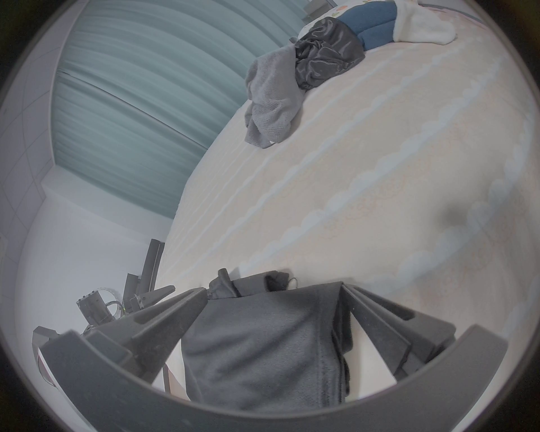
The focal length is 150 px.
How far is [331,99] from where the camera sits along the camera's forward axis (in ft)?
0.592

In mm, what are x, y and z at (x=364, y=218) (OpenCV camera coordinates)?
(73, 1, 100)

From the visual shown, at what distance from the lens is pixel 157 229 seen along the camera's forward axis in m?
2.080

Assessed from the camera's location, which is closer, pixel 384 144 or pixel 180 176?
pixel 384 144

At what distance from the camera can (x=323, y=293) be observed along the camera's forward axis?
0.083 metres

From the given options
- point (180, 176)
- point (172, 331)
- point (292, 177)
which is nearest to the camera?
point (172, 331)

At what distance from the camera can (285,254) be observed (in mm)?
143

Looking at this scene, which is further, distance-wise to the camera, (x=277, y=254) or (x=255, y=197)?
(x=255, y=197)

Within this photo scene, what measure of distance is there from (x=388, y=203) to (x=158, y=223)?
2862mm

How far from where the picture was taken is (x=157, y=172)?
4.972 ft

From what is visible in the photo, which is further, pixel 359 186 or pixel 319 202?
pixel 319 202

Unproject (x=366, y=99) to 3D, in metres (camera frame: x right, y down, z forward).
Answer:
(0.121, -0.146, 0.131)

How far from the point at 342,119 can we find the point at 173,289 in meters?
0.390

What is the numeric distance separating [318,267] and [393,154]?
4.54 inches

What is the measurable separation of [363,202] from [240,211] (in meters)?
0.188

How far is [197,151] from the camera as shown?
140.5cm

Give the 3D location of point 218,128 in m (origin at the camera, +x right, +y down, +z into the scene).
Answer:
(-0.505, -0.855, 1.252)

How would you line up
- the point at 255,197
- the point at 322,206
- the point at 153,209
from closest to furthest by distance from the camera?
1. the point at 322,206
2. the point at 255,197
3. the point at 153,209

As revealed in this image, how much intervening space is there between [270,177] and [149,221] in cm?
271.4

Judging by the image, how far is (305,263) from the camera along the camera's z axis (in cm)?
12.3

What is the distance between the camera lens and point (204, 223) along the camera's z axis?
0.370m

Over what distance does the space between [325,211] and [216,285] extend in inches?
6.68

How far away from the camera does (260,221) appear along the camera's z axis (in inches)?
7.61
